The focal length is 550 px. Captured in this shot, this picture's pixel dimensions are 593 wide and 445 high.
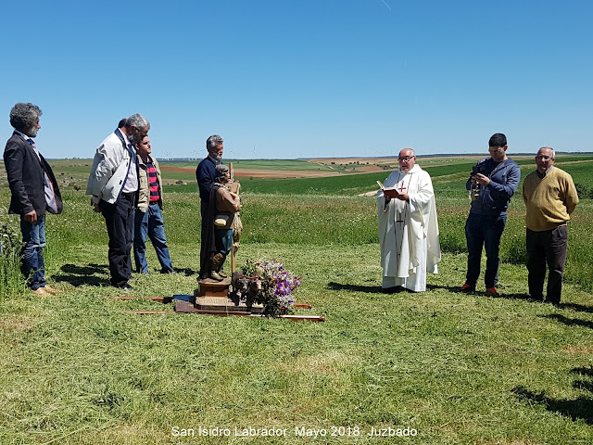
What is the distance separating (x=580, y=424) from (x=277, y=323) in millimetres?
3332

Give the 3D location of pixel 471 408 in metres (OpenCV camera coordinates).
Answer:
(1.36, 1.44, 4.29)

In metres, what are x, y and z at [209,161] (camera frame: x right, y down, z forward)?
(-1.31, -0.92, 8.37)

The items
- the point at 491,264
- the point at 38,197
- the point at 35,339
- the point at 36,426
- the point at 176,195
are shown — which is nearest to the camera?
the point at 36,426

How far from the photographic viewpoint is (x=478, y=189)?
8602mm

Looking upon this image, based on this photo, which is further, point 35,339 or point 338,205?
point 338,205

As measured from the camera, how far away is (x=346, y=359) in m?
5.23

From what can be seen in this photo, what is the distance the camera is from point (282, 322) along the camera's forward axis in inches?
257

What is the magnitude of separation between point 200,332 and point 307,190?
40438 millimetres

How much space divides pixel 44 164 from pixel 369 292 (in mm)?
5004

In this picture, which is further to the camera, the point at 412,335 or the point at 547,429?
the point at 412,335

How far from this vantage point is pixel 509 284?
9.70 m

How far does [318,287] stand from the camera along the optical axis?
8.85m

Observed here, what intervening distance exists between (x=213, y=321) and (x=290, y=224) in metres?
9.89

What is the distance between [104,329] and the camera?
18.8ft

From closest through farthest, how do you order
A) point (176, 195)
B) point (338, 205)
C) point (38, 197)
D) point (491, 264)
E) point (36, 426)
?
point (36, 426) < point (38, 197) < point (491, 264) < point (338, 205) < point (176, 195)

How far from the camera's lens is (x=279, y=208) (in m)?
19.2

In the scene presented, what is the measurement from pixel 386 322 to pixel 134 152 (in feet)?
14.3

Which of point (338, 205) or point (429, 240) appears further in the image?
point (338, 205)

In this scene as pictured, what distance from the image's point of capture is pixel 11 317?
5.98 m

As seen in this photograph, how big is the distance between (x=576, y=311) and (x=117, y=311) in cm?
609

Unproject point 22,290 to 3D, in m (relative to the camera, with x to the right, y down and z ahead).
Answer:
(-3.37, 0.84, 6.79)

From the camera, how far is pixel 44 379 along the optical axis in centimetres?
442
